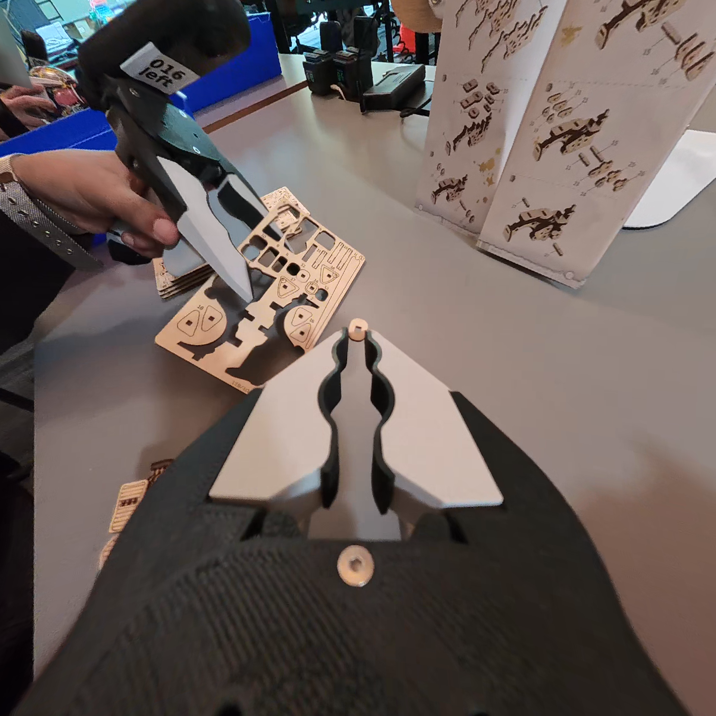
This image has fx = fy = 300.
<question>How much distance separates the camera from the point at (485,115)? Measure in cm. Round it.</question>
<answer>approx. 22 cm</answer>
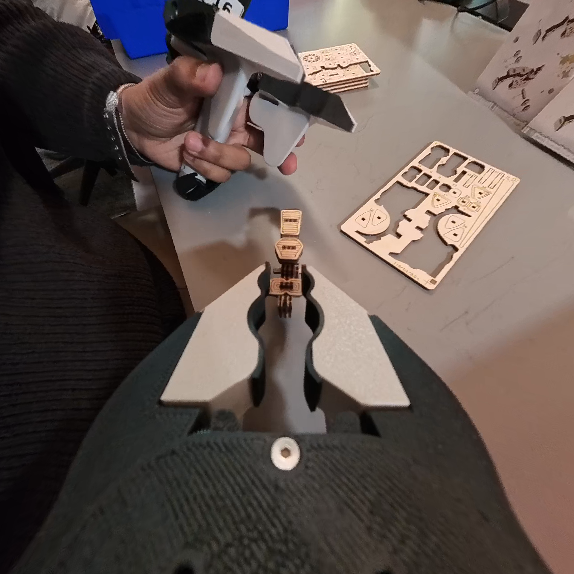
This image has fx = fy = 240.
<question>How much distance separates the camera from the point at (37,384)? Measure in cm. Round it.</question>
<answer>approx. 13 cm</answer>
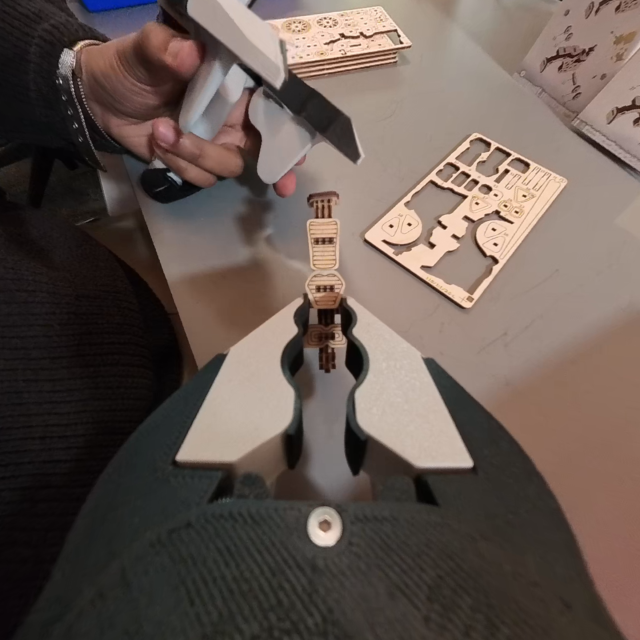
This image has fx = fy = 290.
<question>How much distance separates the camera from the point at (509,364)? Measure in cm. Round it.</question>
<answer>approx. 18 cm</answer>
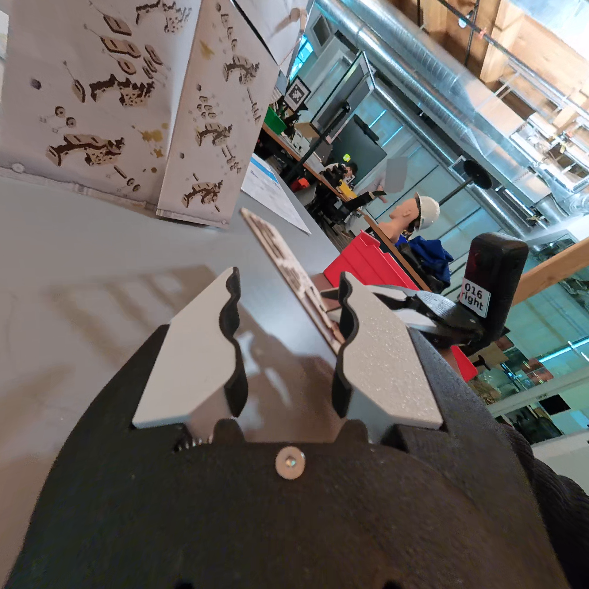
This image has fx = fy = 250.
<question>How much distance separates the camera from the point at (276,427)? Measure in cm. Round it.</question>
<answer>approx. 17 cm</answer>
